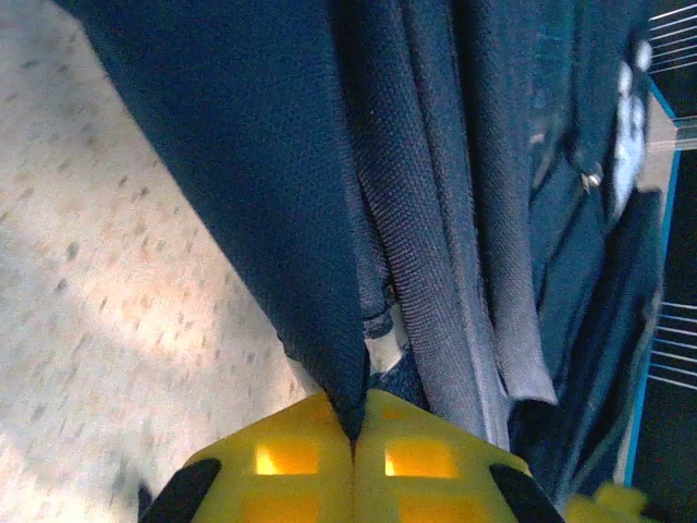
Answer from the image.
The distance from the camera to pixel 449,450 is 6.8 centimeters.
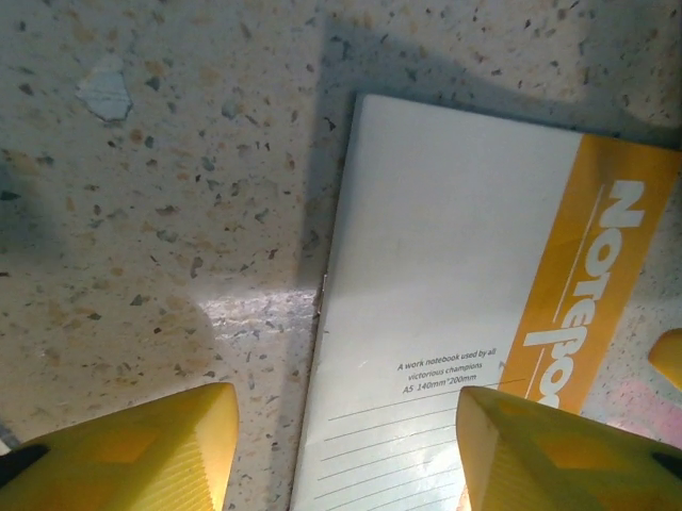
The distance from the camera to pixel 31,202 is 7.3 centimeters.
